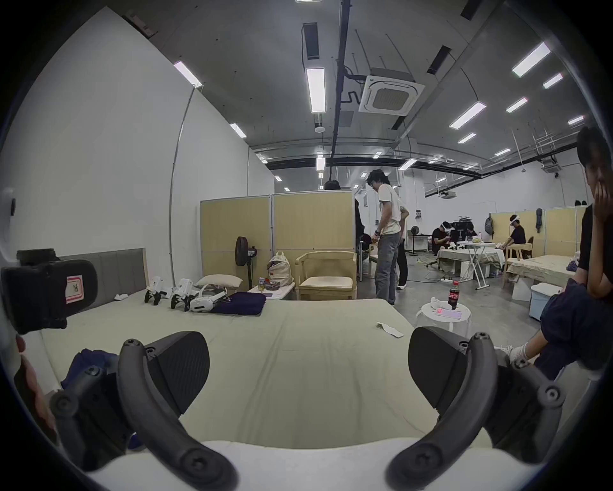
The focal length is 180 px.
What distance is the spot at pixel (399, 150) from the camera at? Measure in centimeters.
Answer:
That's 596 cm.
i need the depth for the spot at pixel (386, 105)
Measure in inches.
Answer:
I'd say 100 in.
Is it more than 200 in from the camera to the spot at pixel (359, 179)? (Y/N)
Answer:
Y
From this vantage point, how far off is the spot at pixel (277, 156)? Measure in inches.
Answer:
261 in, roughly.
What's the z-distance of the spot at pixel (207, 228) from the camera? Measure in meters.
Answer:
Looks like 2.15 m.
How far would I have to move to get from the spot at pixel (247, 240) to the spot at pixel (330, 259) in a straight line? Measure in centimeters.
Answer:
Estimated: 103 cm.
